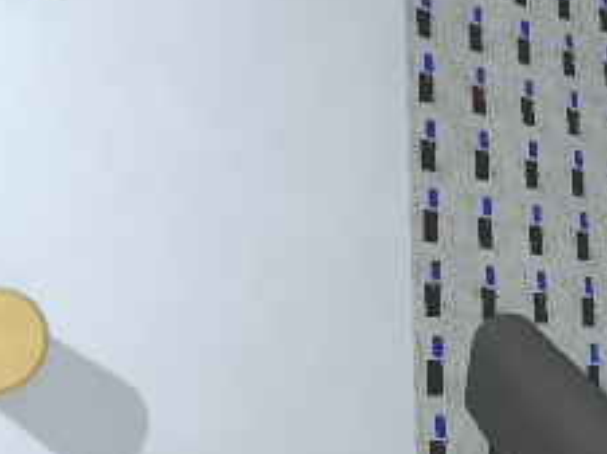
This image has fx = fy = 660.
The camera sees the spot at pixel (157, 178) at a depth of fifty centimetres.
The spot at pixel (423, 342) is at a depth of one hundred seventy-nine centimetres.
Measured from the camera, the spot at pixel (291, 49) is fifty-nine centimetres away.
